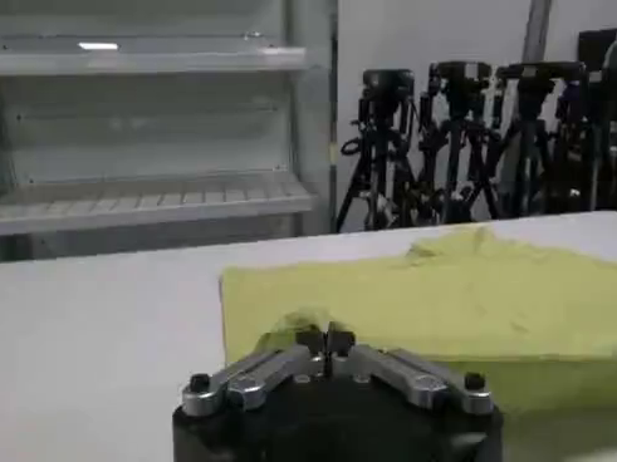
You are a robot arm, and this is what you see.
Operator: Tell me the distance from the viewpoint to the shirt at pixel (486, 301). I need it in feet.
Robot: 1.6 ft
Operator: Which one's nearer, the spot at (512, 57) or the spot at (229, 112)?
Robot: The spot at (229, 112)
Operator: Give the depth of the spot at (253, 270) relative to the camera. I need it in feet.
Robot: 1.8 ft
Operator: Looking at this photo, what's the depth of the spot at (116, 271)? I need it in feet.
Robot: 1.8 ft
Operator: is the camera less than 6 ft away from the spot at (179, 121)
Return a boolean.
Robot: True
